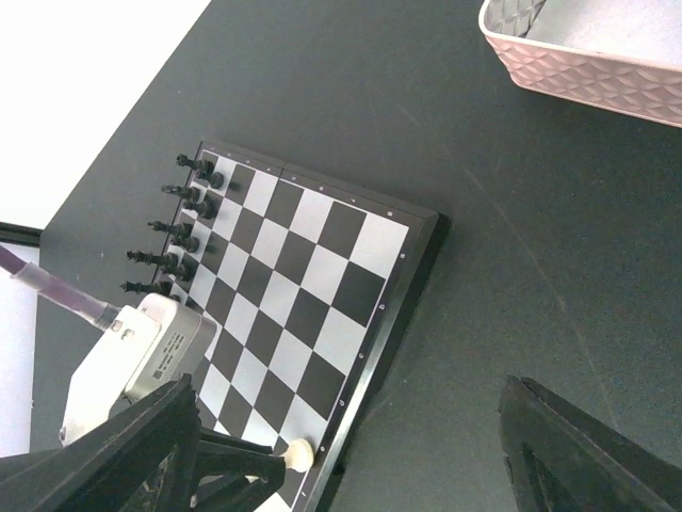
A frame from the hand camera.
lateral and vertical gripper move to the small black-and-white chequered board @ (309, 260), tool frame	left: 2.5 cm, down: 5.6 cm
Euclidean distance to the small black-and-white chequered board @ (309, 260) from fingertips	19.4 cm
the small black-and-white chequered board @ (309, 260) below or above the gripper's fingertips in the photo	above
